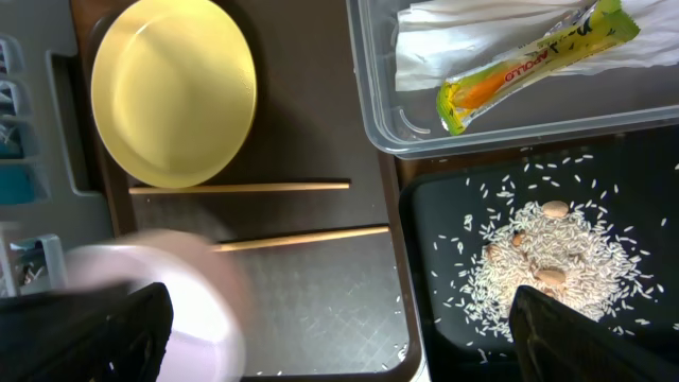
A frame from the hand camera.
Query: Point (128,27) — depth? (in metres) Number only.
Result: 0.339
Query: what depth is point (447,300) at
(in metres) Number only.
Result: 0.296
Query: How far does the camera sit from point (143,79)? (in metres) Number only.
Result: 0.350
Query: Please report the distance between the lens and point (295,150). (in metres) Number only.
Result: 0.319
